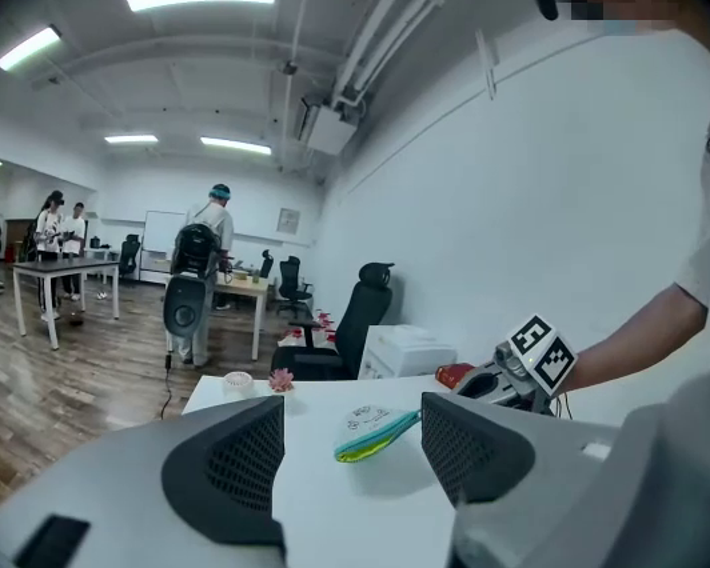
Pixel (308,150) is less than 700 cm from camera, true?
Yes.
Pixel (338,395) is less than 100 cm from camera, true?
Yes.
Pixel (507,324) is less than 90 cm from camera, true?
Yes.
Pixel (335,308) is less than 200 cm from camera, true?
No.
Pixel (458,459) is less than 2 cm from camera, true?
No.
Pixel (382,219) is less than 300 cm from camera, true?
Yes.
